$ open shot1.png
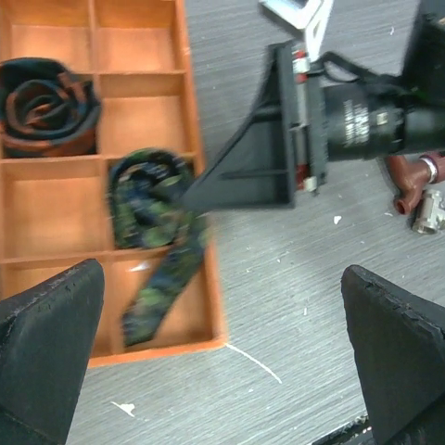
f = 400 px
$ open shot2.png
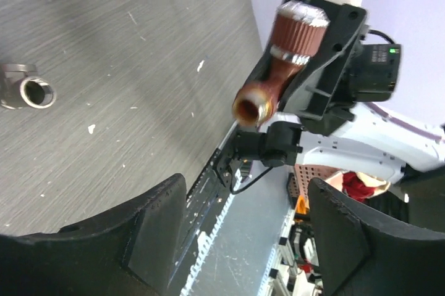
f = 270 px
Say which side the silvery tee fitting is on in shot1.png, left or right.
right
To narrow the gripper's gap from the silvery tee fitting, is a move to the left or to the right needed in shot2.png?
left
